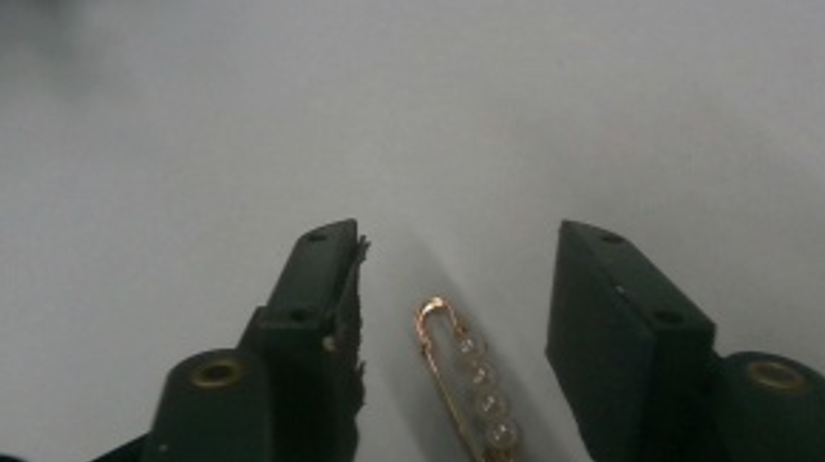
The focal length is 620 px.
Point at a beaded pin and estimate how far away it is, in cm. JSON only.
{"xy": [469, 392], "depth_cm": 12.2}
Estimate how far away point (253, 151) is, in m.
0.17
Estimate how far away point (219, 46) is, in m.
0.20
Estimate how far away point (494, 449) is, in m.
0.12
